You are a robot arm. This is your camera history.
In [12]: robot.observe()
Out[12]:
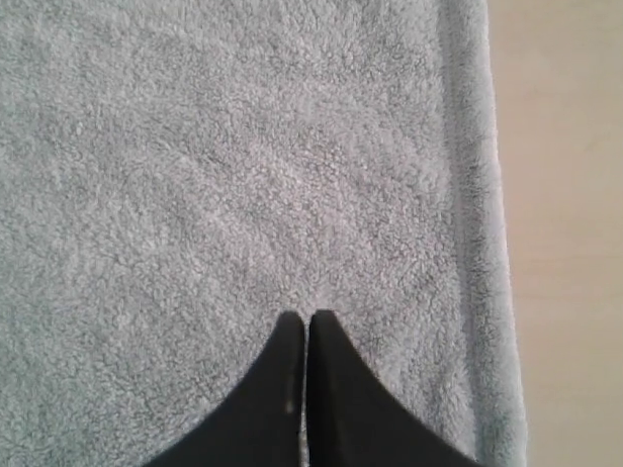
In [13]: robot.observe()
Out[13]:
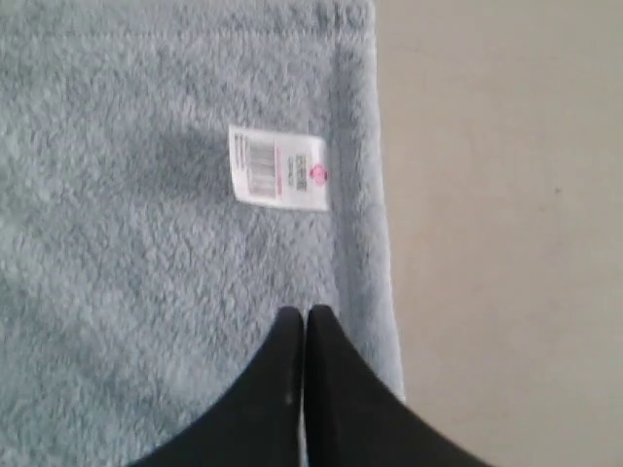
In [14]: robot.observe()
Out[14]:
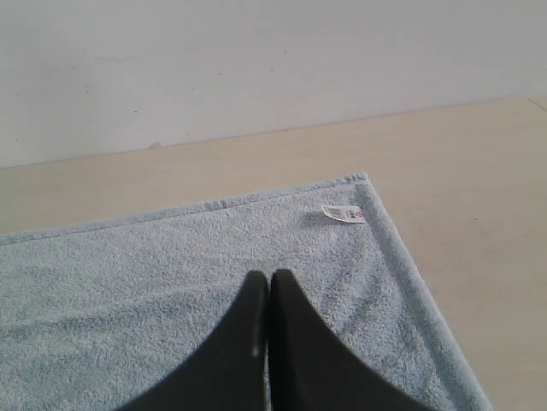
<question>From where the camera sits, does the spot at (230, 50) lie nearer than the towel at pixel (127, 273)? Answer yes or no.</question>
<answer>no</answer>
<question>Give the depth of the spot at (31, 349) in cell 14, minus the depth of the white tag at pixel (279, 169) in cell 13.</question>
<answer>152 millimeters</answer>
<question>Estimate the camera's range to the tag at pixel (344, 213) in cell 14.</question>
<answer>465 millimeters</answer>
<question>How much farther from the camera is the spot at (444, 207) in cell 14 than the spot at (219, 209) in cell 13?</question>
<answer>251 millimeters</answer>
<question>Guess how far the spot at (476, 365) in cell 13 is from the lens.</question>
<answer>202 millimeters</answer>
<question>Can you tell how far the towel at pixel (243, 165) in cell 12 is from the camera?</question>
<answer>233 millimeters</answer>
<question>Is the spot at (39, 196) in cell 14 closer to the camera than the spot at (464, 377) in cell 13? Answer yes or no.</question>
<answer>no</answer>
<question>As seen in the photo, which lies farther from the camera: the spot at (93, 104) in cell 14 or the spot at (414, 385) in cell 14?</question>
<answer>the spot at (93, 104) in cell 14</answer>
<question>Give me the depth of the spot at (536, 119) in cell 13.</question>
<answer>228 millimeters</answer>
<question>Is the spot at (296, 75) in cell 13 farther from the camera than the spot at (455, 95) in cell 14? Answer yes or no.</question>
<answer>no</answer>
